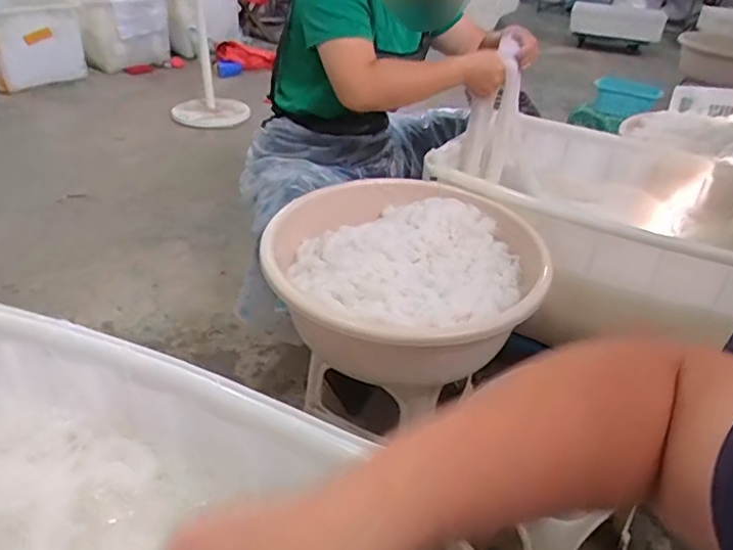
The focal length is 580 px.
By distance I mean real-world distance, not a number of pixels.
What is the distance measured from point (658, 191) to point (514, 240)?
0.543 meters

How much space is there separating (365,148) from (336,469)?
2.936 ft

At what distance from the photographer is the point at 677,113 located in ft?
5.182

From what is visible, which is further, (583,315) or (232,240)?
(232,240)

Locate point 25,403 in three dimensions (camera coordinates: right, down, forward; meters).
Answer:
(-0.419, 0.158, 0.741)

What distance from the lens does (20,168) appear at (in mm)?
1889

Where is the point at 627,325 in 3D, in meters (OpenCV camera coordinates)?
(0.513, 0.100, 1.109)

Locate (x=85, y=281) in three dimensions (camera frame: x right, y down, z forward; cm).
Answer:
(-71.7, 1.7, 153.2)

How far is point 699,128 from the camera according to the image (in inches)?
60.66

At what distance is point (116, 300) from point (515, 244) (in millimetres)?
975

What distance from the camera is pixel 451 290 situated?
0.886m

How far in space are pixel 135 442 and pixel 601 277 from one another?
808mm

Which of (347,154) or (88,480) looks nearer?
(88,480)

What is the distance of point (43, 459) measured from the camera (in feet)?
2.235

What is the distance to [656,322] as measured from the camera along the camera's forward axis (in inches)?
42.81

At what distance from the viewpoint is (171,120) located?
2.514 m

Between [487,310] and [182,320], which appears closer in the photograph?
[487,310]

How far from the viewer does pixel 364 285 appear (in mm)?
892

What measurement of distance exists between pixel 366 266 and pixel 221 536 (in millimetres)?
732

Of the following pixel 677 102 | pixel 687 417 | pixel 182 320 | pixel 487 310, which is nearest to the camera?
pixel 687 417

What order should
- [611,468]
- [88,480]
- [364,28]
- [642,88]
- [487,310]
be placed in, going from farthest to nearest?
[642,88], [364,28], [487,310], [88,480], [611,468]

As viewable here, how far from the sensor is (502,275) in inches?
37.94

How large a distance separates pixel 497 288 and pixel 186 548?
0.775 m
